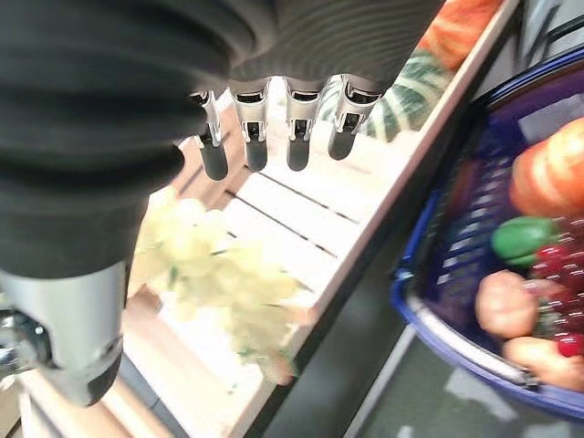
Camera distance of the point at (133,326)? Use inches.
17.4 in

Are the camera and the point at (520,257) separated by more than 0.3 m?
Yes

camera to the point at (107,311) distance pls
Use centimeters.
7.3 cm

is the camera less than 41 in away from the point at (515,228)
Yes

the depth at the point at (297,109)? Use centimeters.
14.0 cm

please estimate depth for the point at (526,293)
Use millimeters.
420 mm

